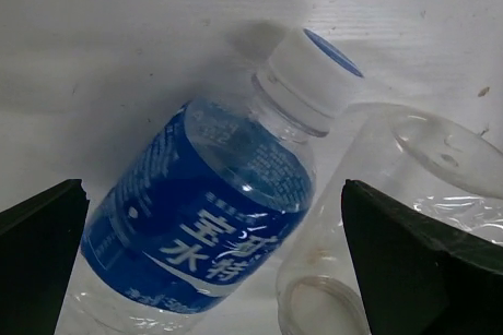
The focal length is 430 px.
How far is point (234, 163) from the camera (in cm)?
13.7
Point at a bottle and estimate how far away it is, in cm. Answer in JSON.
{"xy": [219, 189], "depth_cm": 13.2}
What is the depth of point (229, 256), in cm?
14.1
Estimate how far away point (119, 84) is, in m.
0.17
